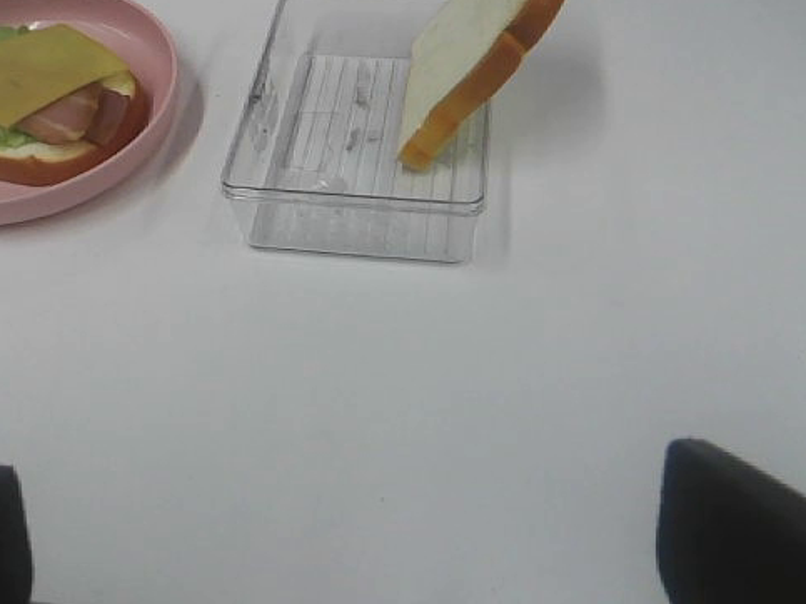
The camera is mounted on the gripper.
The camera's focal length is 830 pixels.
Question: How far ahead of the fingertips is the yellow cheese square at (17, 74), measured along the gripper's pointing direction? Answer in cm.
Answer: 41.0 cm

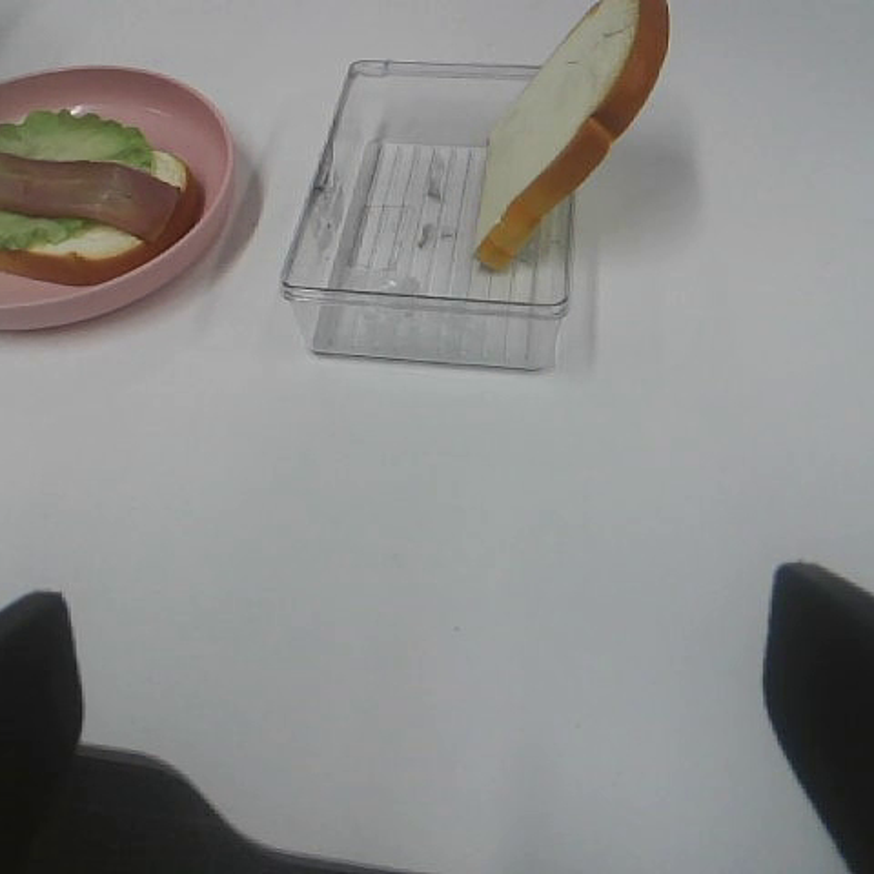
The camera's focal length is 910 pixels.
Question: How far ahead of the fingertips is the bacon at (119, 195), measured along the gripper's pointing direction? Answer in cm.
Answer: 38.0 cm

